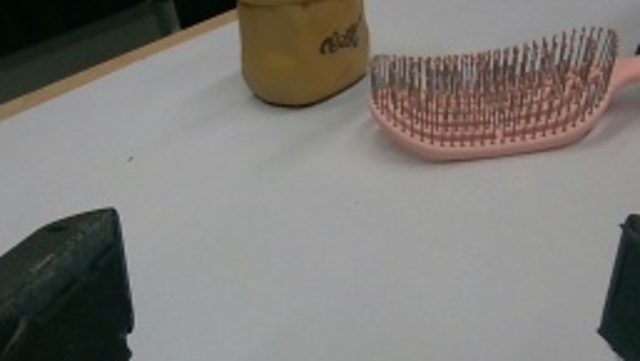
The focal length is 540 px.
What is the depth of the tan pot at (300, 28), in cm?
33.2
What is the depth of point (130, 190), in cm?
28.6
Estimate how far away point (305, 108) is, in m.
0.335
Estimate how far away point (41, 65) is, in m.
1.599
